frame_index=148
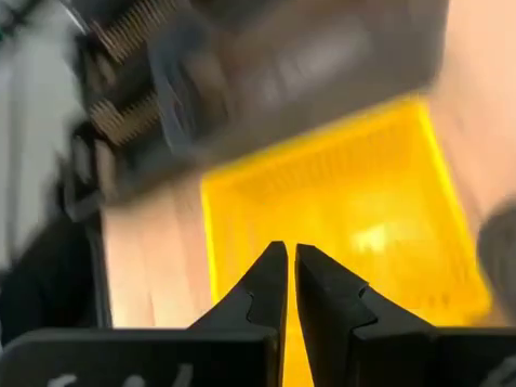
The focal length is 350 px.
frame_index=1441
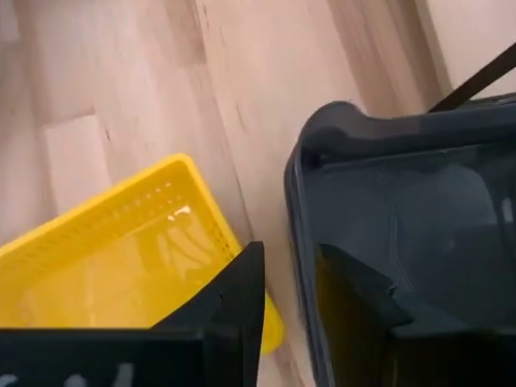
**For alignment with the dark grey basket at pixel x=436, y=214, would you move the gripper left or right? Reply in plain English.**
With respect to the fingers, the dark grey basket at pixel x=436, y=214 is located on the right.

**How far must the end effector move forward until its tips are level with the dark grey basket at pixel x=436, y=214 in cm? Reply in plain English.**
The axial distance from the jaws to the dark grey basket at pixel x=436, y=214 is 14.2cm.

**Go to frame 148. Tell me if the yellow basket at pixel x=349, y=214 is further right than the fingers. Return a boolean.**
true

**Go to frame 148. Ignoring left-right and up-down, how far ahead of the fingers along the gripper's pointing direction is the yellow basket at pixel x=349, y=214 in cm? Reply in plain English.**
The axial distance from the jaws to the yellow basket at pixel x=349, y=214 is 13.1cm.

